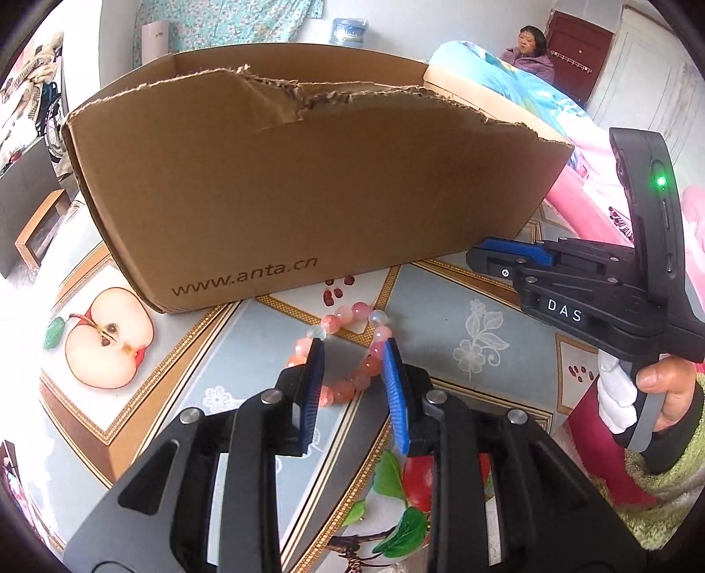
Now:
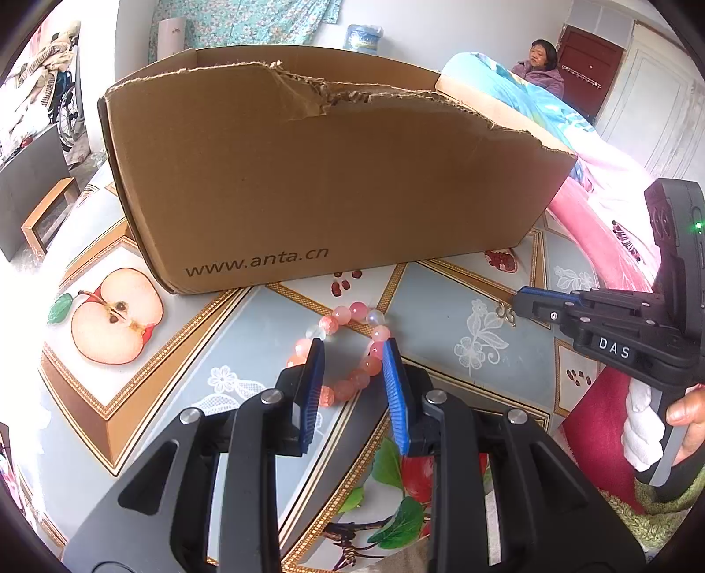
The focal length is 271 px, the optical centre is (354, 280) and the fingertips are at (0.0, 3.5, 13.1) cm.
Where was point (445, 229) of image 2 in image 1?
[439, 229]
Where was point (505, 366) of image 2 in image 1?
[506, 367]
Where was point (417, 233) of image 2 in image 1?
[410, 235]
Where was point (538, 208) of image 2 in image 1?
[535, 200]
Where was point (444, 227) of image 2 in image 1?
[438, 227]
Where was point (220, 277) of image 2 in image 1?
[208, 294]
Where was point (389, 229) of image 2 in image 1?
[380, 234]
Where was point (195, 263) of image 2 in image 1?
[180, 283]
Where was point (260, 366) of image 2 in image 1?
[254, 383]
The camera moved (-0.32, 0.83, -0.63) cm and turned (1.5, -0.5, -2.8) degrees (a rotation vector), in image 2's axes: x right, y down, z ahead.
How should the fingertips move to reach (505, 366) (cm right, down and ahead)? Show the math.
Same point in image 1: (506, 367)
Lens distortion: too large to triangulate
Depth ≈ 15.0 cm
Right of the camera ≈ 9.8 cm
Down from the camera ≈ 5.5 cm
Offset = (right, down, depth) - fingertips = (9.8, 5.5, 15.0) - (0.0, 3.5, 13.1) = (9.8, 2.0, 1.9) cm
Between the fingers? no
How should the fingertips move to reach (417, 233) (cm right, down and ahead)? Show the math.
Same point in image 1: (410, 235)
Lens distortion: small
With the camera's turn undone = (410, 235) rotated by (-1.5, 0.5, 2.8) degrees = (414, 245)
Shift in y = 245 - 233 = 12 px
Pixels from centre = 245 - 280 = -35 px
Depth = (focal length * move down - pixels from centre * move ahead) / shift = (271 * 0.83 - (-35) * (-0.63)) / 12 = (224.93 - 22.05) / 12 = 202.88 / 12 = 16.9 cm
Right of the camera = (x - centre x) * depth / focal length = (417 - 354) * 16.9 / 271 = 3.9 cm
Down from the camera = (y - centre y) * depth / focal length = (233 - 280) * 16.9 / 271 = -2.9 cm
Offset = (right, down, depth) - fingertips = (3.9, -2.9, 16.9) - (0.0, 3.5, 13.1) = (3.9, -6.4, 3.8) cm
Between the fingers? no
